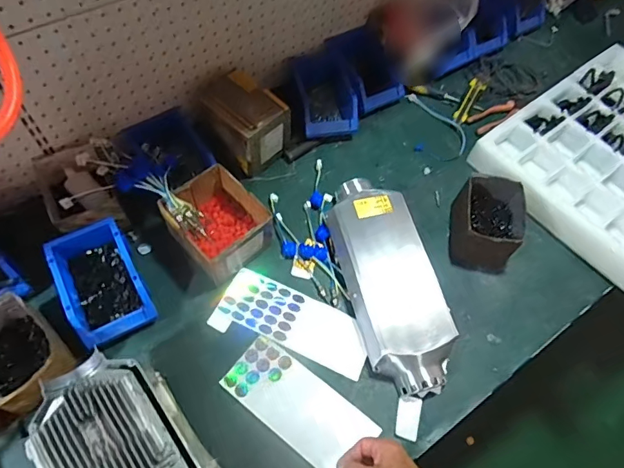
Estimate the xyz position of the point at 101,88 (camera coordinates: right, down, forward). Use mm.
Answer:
(-355, -245, 750)

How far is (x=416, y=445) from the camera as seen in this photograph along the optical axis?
689 millimetres

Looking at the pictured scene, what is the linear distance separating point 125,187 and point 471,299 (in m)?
0.629

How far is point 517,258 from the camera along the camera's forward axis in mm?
853

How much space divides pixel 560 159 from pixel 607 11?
61.4cm

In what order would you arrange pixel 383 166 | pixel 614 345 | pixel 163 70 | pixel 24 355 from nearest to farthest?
pixel 24 355 → pixel 163 70 → pixel 383 166 → pixel 614 345

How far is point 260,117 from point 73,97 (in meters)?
0.306

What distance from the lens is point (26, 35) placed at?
616mm

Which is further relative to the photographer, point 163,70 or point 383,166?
point 383,166

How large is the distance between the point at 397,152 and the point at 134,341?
637 millimetres

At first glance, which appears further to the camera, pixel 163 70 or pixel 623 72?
pixel 623 72

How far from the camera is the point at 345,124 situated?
36.32 inches

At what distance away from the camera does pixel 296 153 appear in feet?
3.015

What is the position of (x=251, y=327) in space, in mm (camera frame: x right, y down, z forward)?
(-102, 159, 753)

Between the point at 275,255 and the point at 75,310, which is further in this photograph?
the point at 275,255

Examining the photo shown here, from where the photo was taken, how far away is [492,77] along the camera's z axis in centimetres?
106.5

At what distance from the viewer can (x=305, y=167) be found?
913mm

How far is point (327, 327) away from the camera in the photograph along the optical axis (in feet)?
2.498

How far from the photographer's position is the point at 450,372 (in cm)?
73.9

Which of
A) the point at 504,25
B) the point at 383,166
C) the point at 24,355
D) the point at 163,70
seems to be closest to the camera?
the point at 24,355

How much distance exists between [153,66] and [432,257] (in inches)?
24.07

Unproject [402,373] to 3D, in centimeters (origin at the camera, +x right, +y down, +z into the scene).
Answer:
(14.7, 22.7, 72.2)

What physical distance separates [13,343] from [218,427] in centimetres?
35.1
